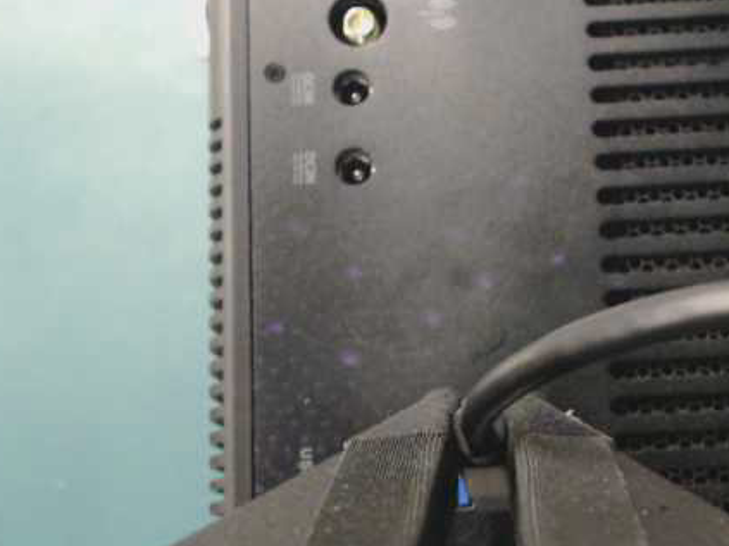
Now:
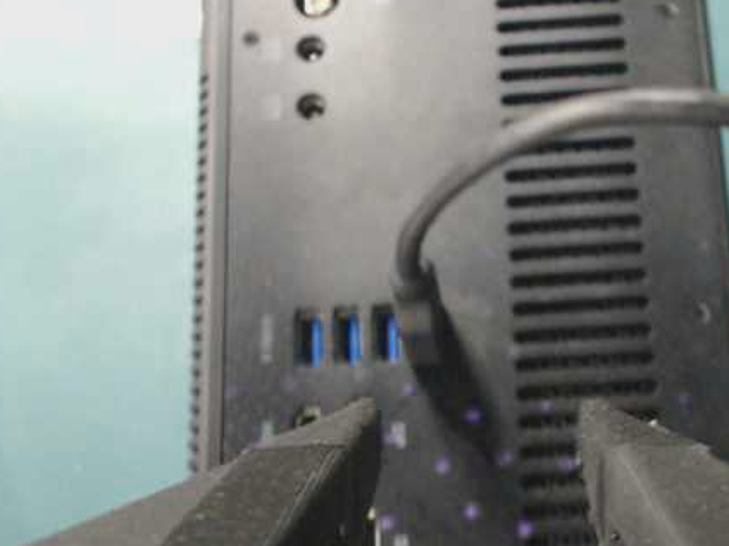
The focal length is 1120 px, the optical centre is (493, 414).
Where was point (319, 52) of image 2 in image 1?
[363, 91]
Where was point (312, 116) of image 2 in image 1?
[356, 179]
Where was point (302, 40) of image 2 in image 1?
[340, 75]
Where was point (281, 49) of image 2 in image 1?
[314, 87]
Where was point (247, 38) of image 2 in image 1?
[270, 72]
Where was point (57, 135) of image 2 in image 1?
[27, 94]
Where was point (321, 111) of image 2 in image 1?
[366, 172]
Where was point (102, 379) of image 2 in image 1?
[92, 388]
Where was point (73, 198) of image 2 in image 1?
[49, 172]
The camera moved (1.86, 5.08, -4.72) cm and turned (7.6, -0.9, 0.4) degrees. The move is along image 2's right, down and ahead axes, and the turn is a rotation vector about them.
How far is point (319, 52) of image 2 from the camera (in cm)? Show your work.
In image 1: (363, 91)
Lens distortion: small
Without the rotation = (363, 91) rotated by (-7.6, 0.9, -0.4) degrees = (383, 248)
Disparity in y = 248 - 52 = 196 px
Pixels from centre = 248 - 414 = -166 px
Depth = (focal length × move down - pixels from centre × move ahead) / disparity = (1120 × 5.08 - (-166) × (-4.72)) / 196 = (5689.6 - 783.52) / 196 = 4906.08 / 196 = 25.0 cm
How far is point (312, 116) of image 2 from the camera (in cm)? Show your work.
In image 1: (356, 179)
Lens distortion: small
Without the rotation = (356, 179) rotated by (-7.6, 0.9, -0.4) degrees = (375, 332)
Disparity in y = 332 - 116 = 216 px
Pixels from centre = 332 - 414 = -82 px
Depth = (focal length × move down - pixels from centre × move ahead) / disparity = (1120 × 5.08 - (-82) × (-4.72)) / 216 = (5689.6 - 387.04) / 216 = 5302.56 / 216 = 24.5 cm
